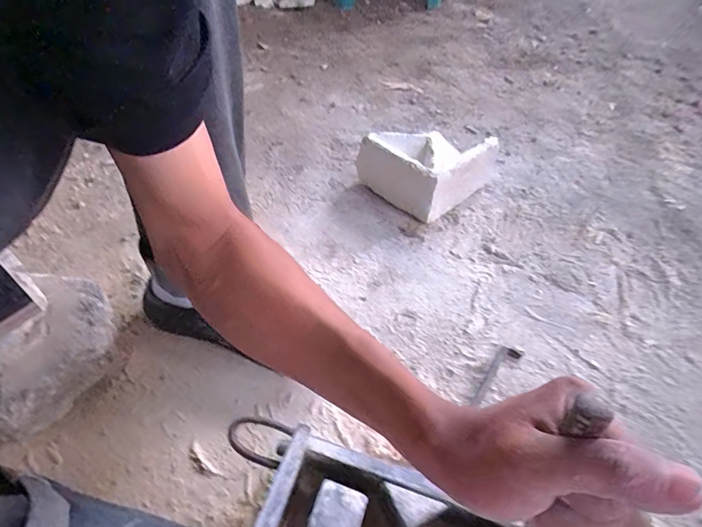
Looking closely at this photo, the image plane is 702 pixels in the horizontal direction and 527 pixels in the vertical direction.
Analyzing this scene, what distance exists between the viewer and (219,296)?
12.31 inches

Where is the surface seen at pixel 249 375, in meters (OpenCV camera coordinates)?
(-0.130, 0.143, 0.546)

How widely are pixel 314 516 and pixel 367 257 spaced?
40.9cm

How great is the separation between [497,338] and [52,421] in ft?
1.85

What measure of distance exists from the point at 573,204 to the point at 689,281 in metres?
0.23

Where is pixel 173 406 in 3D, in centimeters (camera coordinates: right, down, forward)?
(-21.2, 17.1, 50.8)

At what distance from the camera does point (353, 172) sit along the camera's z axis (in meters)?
0.84

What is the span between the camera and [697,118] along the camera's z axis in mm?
1119

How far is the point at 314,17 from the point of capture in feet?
4.66

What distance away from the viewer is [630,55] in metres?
1.44

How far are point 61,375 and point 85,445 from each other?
0.272ft

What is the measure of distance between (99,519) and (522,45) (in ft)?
5.15

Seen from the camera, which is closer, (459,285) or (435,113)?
(459,285)

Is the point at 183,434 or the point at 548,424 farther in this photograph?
the point at 183,434

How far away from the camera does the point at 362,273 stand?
658mm

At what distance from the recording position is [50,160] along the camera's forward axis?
39.2cm

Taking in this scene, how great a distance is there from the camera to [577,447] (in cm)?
17.0

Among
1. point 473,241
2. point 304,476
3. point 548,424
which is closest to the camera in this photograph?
point 548,424

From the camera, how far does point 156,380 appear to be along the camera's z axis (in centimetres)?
52.7

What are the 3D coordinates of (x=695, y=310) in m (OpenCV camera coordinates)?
(0.545, 0.075, 0.676)

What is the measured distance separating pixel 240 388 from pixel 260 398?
0.03 metres

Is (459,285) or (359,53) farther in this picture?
(359,53)

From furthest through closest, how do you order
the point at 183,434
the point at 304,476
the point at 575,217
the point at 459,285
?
the point at 575,217, the point at 459,285, the point at 183,434, the point at 304,476
